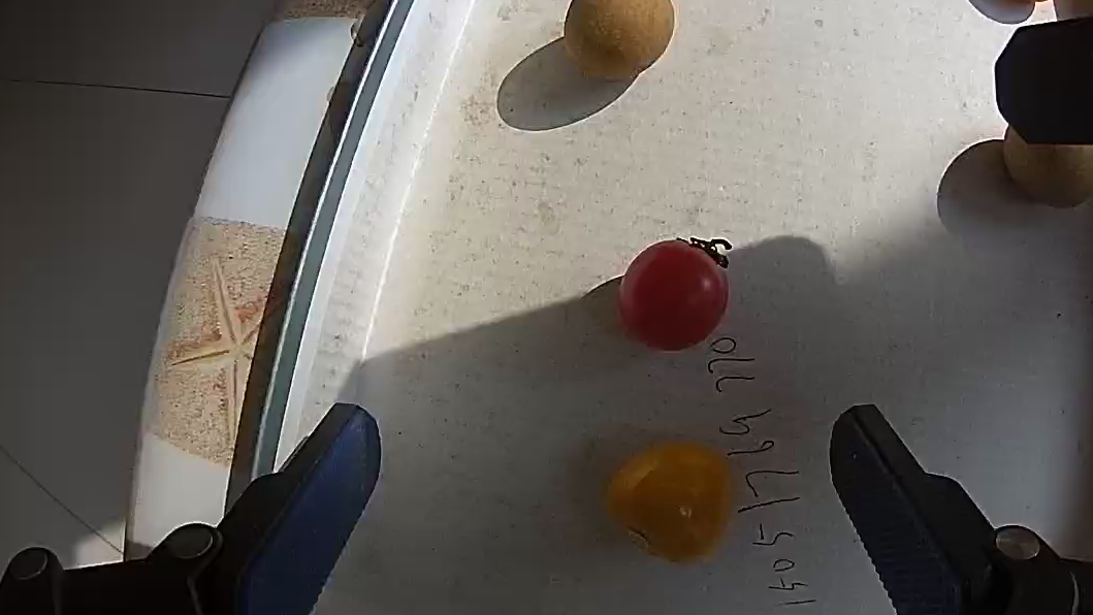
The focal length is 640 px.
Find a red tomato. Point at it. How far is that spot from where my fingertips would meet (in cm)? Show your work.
Where the fingertips would meet: pixel (601, 401), depth ≈ 13.1 cm
Red tomato: pixel (675, 288), depth ≈ 12.2 cm
Forward = object depth − fingertip depth = 12.2 − 13.1 = -0.9 cm
Right of the fingertips ≈ 1.4 cm
Down from the fingertips ≈ -2.5 cm
Distance = √(forward² + right² + down²) = √((-0.9)² + 1.4² + (-2.5)²) = 3.0 cm
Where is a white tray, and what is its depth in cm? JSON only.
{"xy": [1048, 358], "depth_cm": 12.6}
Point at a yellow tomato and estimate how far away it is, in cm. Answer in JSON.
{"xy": [669, 493], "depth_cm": 11.0}
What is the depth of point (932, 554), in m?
0.067
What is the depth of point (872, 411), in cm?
10.0
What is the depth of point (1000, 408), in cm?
12.5
